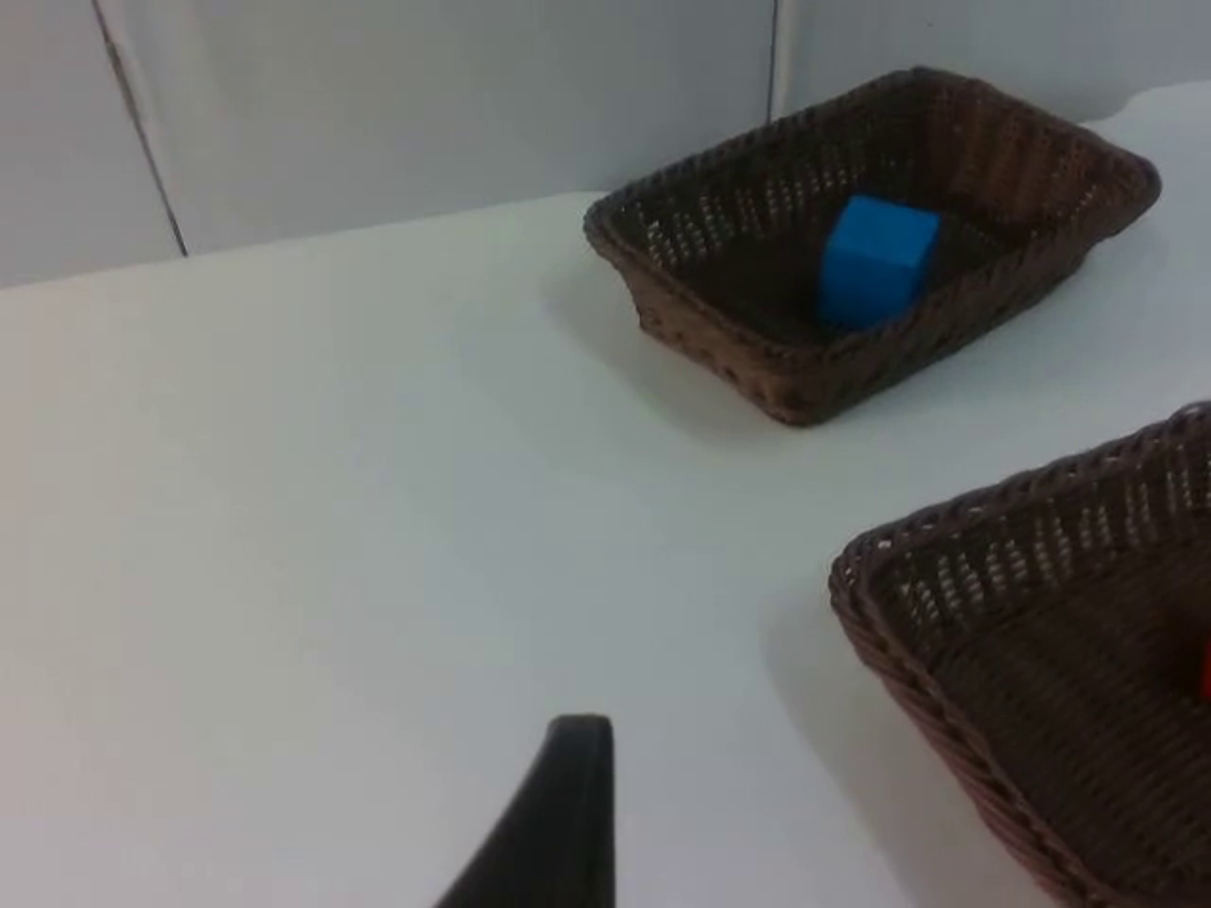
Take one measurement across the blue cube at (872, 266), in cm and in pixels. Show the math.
Actual size ≈ 5.4 cm
Edge pixels: (822, 254), (923, 280)
Size in pixels = √((923 - 822)² + (280 - 254)²) = 104 px
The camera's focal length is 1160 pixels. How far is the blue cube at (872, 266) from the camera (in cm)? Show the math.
Depth = focal length × actual size / size in pixels = 1160 × 5.4 / 104 = 60.2 cm
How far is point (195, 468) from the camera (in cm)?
60.9
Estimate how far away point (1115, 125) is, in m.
0.831
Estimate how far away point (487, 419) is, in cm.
63.0
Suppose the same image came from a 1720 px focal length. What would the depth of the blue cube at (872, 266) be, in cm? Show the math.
Depth = focal length × actual size / size in pixels = 1720 × 5.4 / 104 = 89.3 cm
